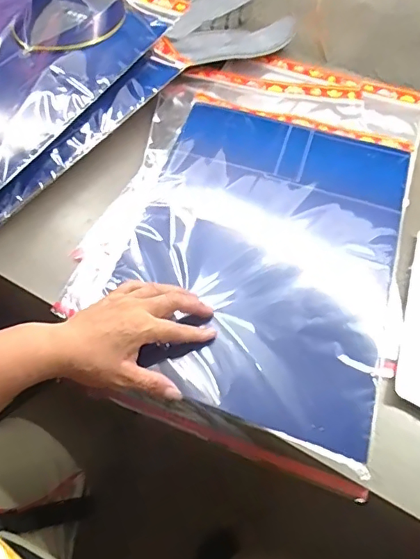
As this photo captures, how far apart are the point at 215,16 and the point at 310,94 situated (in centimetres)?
21.8

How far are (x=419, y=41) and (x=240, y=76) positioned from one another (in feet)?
1.09

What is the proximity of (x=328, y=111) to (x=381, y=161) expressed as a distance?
143 millimetres

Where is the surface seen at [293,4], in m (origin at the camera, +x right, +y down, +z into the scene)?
(0.142, -0.484, 0.861)

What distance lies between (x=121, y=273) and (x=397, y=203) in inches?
13.09

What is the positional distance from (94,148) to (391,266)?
37.3 cm

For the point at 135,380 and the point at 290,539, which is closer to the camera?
the point at 135,380

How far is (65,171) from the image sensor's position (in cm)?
57.4

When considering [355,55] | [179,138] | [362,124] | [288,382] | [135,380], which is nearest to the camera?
[135,380]

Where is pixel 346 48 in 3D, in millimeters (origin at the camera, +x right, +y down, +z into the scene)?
(245, -426, 914)

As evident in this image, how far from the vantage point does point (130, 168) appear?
2.092 ft

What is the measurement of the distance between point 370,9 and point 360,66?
0.10m

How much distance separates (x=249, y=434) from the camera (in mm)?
452

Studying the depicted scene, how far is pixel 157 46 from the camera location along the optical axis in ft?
2.24

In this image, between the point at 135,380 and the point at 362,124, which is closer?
the point at 135,380

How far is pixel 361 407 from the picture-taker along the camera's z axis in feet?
1.52

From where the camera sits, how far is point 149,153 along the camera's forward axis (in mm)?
629

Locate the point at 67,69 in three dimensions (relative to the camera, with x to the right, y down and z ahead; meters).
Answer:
(-0.189, -0.277, 0.616)

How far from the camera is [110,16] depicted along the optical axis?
68.0cm

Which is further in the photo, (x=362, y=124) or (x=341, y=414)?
(x=362, y=124)

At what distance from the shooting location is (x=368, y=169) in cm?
61.9

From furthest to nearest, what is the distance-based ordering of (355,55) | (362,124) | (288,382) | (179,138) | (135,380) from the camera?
(355,55)
(362,124)
(179,138)
(288,382)
(135,380)

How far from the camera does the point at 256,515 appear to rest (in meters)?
0.96
